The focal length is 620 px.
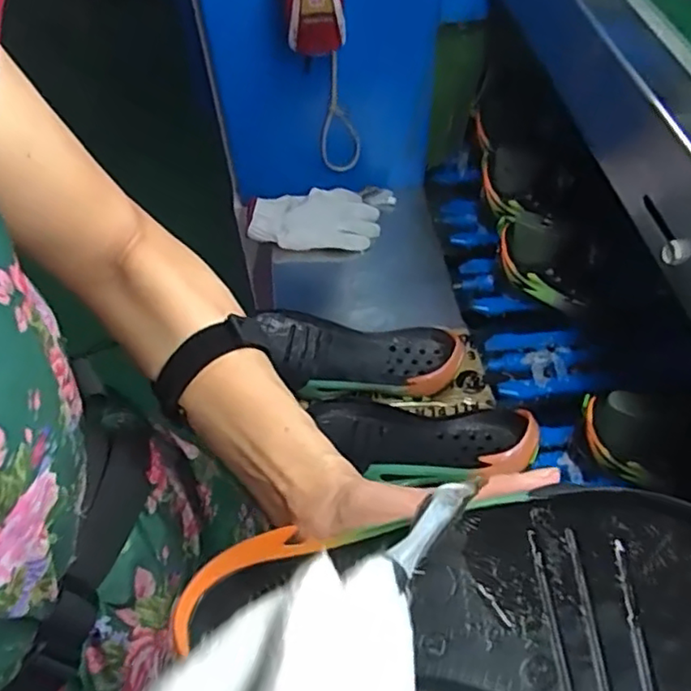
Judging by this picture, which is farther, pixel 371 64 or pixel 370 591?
pixel 371 64

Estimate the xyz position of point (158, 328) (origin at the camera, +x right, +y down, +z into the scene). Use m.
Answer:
(-0.112, -0.010, 0.373)

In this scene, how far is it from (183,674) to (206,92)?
2.672ft

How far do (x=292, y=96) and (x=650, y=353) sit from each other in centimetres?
57.5

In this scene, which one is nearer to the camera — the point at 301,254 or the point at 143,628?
the point at 143,628

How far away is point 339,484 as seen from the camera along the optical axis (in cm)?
32.2

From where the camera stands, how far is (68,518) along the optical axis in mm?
281

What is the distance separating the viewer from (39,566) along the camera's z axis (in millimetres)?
252

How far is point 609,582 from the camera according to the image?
247 mm

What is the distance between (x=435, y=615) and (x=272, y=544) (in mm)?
81

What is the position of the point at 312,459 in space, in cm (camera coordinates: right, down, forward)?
(-1.8, 6.1, 33.2)

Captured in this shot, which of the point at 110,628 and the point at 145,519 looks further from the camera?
the point at 145,519

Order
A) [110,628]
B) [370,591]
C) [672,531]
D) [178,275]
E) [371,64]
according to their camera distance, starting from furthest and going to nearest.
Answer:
[371,64]
[178,275]
[110,628]
[672,531]
[370,591]

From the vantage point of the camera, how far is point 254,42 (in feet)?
2.634

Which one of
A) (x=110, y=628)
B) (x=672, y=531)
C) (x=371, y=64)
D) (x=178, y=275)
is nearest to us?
(x=672, y=531)

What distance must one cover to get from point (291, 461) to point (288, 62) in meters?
0.662

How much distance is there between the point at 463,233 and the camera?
3.050 ft

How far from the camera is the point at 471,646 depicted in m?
0.252

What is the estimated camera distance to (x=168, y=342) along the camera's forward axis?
37.2 cm

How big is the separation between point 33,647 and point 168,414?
5.56 inches

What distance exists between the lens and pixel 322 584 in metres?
0.203

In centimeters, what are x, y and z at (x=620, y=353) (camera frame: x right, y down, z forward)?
(33.9, 0.9, 76.7)

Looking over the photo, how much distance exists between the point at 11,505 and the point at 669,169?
1.561ft
